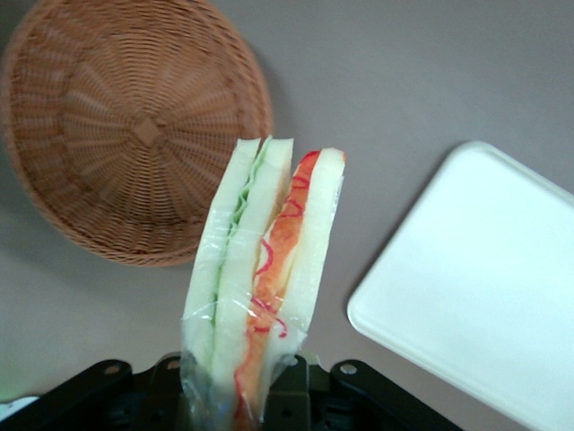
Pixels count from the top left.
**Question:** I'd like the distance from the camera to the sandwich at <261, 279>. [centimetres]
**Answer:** I'd say 12 cm.

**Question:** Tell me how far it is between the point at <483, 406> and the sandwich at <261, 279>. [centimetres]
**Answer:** Looks like 50 cm.

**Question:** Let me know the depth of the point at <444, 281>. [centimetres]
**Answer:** I'd say 43 cm.

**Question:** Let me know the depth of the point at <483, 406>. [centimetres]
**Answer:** 47 cm, roughly.

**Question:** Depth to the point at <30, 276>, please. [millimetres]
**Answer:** 482 mm, roughly.

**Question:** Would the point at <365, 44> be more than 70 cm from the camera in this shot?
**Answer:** no

